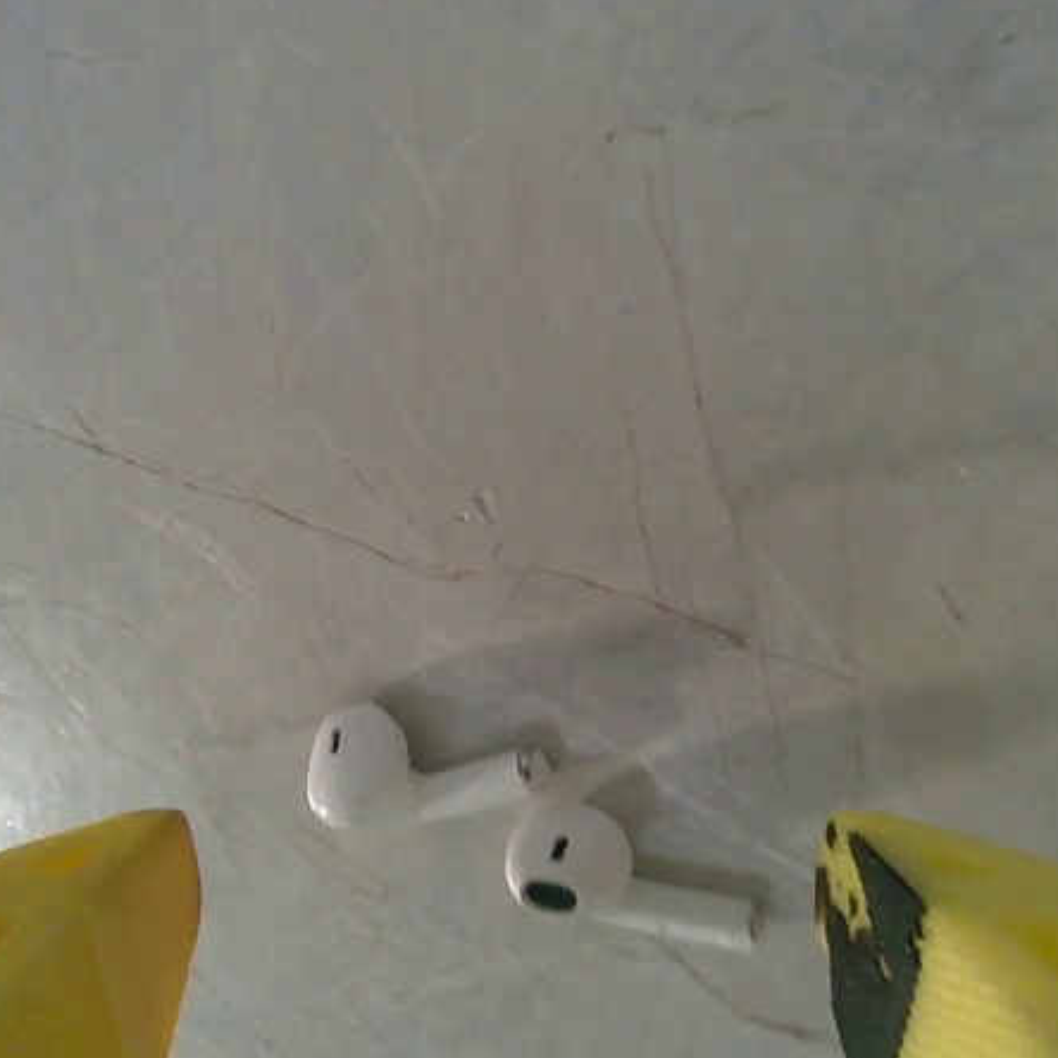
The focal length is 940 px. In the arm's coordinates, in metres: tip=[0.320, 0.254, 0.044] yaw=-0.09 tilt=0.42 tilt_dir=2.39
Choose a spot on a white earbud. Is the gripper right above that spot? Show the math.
White earbud: pixel (568, 861)
Where the gripper would land: (585, 733)
Offset right in the picture: about 0.001 m
Offset up in the picture: about -0.012 m
Picture right, in the arm's axes = (cos(yaw), sin(yaw)) = (cos(-0.09), sin(-0.09)) = (0.996, -0.090)
Picture up, in the arm's axes = (-sin(yaw), cos(yaw)) = (0.090, 0.996)
Move = offset right * picture right + offset up * picture up = 0.001 * (0.996, -0.090) + (-0.012) * (0.090, 0.996) = (0.000, -0.012) m
New position = tip + move = (0.320, 0.254) + (0.000, -0.012) = (0.320, 0.242) m
Length of the move = sqrt(0.000^2 + (-0.012)^2) = 0.012 m
Lined up (within 0.02 m)? 0.012 < 0.02, so yes
